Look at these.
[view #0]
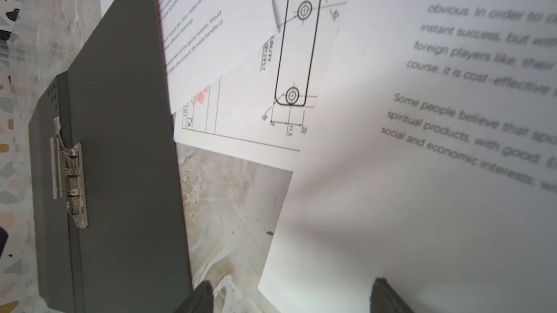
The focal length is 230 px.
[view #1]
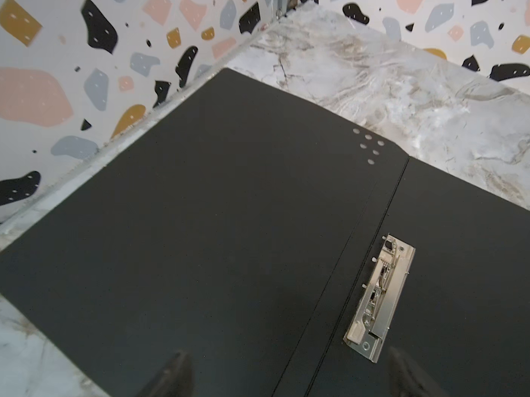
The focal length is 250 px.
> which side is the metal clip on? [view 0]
left
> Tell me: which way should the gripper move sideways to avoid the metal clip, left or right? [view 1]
left
